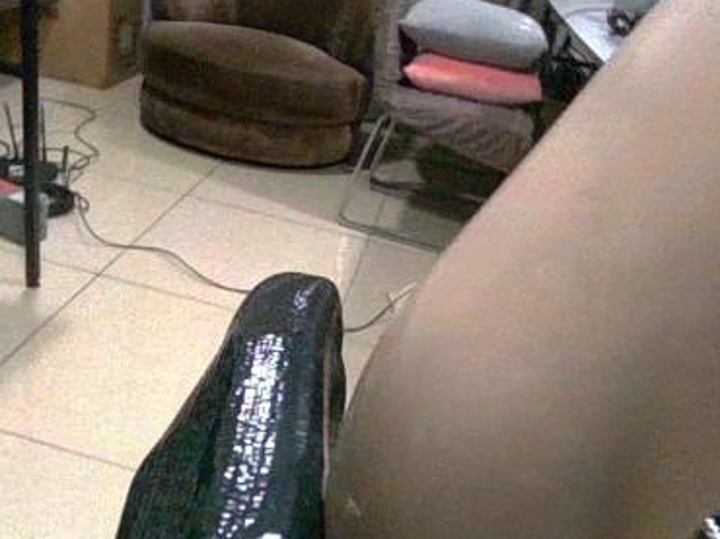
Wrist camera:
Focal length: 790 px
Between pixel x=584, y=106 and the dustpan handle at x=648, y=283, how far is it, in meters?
0.016 meters

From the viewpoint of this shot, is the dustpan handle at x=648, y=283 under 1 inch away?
no

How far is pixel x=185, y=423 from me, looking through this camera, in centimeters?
6.7 centimeters

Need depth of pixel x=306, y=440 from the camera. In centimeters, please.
6.3 centimeters

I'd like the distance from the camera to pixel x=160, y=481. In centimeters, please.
6.1 centimeters

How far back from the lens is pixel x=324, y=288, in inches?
3.9 inches

